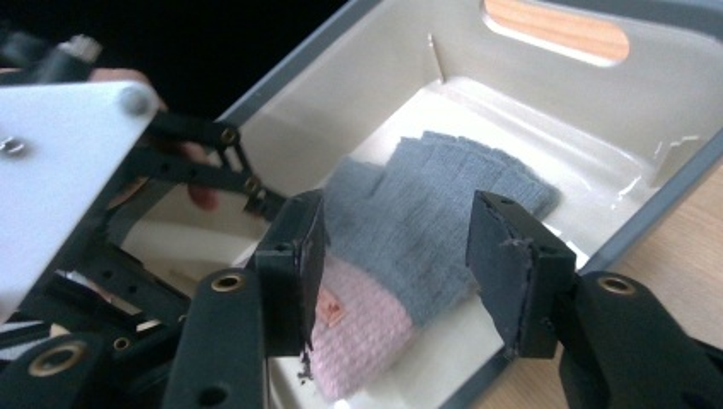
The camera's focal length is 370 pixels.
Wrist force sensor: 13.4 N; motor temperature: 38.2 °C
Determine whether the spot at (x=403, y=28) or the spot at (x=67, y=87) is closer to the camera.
the spot at (x=67, y=87)

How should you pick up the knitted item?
Pinch a fold of the soft fabric gently and lift it slowly so the knit doesn't snag.

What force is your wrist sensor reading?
My wrist force sensor reads 13.4 N.

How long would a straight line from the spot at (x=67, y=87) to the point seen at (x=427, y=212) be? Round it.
About 16 centimetres.

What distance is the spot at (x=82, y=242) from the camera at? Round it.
Close to 13 centimetres.

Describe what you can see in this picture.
Your black gripper jaws are open over a pale plastic bin with grey trim that holds a folded grey and pink knitted item, and part of a hand is visible on the left.

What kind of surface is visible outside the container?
A light wood-look surface

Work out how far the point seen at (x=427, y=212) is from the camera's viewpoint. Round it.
The point seen at (x=427, y=212) sits about 20 centimetres away.

